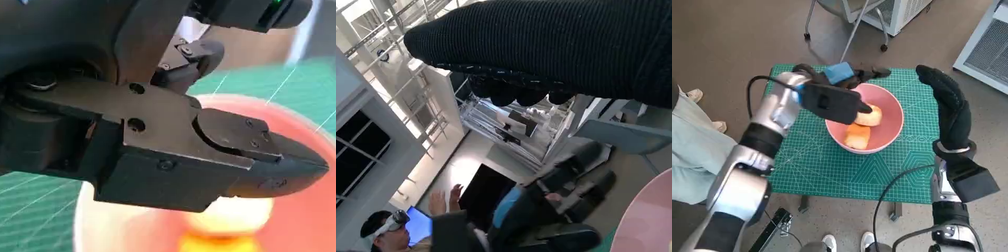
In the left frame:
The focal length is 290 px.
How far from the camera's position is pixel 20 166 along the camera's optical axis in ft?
0.217

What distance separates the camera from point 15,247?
0.912 feet

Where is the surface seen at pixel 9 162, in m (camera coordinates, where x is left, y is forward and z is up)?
(0.033, 0.065, -0.008)

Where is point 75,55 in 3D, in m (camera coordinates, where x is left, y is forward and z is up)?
(0.020, 0.063, 0.015)

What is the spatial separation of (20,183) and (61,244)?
90mm

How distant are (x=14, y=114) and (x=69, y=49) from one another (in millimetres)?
17

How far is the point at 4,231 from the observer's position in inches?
11.39

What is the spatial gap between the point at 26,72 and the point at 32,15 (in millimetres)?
13

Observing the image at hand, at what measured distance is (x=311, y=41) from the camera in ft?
3.557

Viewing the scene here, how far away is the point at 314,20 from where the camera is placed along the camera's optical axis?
3.323 feet

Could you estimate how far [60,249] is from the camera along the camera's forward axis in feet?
0.898

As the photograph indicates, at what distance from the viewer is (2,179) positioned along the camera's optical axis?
0.329m

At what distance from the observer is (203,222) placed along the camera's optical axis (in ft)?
0.709

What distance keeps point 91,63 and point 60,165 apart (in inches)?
0.99

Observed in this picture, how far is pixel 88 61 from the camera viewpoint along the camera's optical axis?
6.7 centimetres

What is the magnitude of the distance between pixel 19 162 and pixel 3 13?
0.103 feet

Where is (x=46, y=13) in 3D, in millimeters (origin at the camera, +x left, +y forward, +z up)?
(22, 52, 20)
